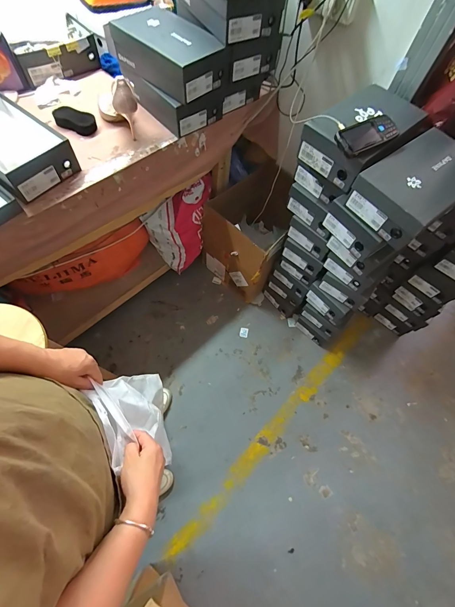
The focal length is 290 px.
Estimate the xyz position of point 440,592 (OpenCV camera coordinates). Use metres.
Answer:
(0.714, 0.967, 0.981)

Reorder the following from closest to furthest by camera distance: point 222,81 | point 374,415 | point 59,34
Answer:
1. point 222,81
2. point 59,34
3. point 374,415

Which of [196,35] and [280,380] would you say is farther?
[280,380]

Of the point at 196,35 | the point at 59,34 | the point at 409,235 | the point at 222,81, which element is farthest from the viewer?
the point at 59,34

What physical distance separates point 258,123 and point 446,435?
1469 mm

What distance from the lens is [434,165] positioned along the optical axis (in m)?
0.672

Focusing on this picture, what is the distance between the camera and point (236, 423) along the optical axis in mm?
1186

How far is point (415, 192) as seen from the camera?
2.090 ft

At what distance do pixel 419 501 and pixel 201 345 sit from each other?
101.8 cm

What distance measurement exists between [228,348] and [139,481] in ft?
3.008

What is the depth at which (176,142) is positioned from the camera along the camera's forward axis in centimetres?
90.4

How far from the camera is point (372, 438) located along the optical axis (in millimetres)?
1184

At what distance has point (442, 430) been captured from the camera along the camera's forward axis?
48.23 inches

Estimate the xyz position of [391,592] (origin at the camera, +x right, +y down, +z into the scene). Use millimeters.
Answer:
(543, 956, 972)

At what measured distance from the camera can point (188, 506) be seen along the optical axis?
3.419 ft

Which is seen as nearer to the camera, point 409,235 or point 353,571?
point 409,235

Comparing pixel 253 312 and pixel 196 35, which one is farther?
pixel 253 312

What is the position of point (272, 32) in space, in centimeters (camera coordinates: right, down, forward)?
(12.6, -76.6, 83.0)

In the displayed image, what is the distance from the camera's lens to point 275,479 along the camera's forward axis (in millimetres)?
1097

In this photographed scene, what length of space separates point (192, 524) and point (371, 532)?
2.086ft

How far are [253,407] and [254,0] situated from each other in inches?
50.41

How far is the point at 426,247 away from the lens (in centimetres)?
100.9

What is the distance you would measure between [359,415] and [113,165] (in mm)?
1283
